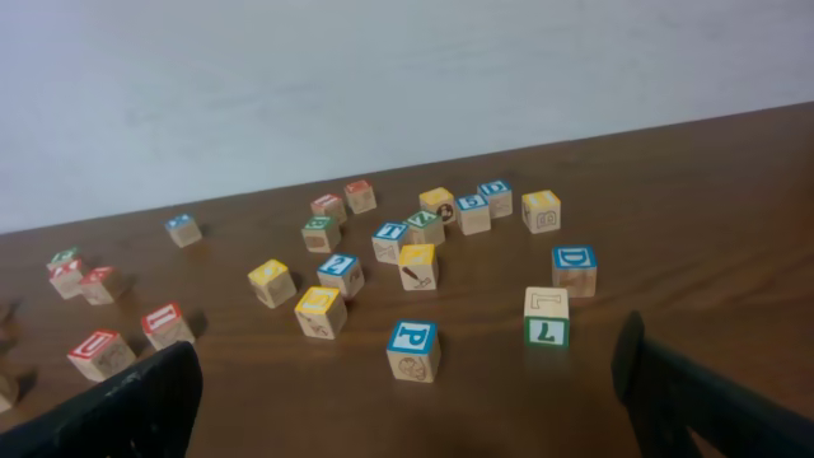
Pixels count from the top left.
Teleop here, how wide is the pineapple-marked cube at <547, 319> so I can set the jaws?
Approximately 2.9 centimetres.
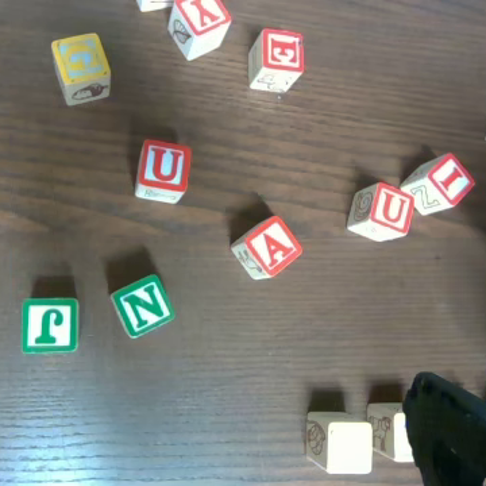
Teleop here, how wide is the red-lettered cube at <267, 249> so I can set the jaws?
Approximately 3.7 centimetres.
